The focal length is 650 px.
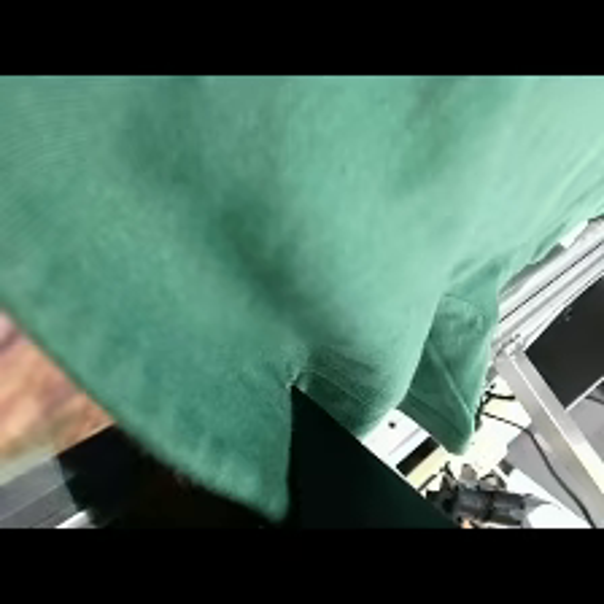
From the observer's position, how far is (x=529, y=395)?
0.499 m

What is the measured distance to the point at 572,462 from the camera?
0.472 m

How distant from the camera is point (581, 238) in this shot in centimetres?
49.0

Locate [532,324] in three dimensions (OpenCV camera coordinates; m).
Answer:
(0.221, 0.011, 0.570)

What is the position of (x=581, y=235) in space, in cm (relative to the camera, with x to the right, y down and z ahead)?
(22.4, -5.7, 48.4)

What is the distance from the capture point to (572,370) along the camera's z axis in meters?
0.637

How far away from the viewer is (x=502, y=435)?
0.907 meters

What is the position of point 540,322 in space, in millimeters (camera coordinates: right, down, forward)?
(233, 9, 583)

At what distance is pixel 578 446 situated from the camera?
19.06 inches

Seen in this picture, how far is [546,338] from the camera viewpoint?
0.646 metres

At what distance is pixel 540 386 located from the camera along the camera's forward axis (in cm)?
51.2

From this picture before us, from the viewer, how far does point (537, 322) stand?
57.6 cm
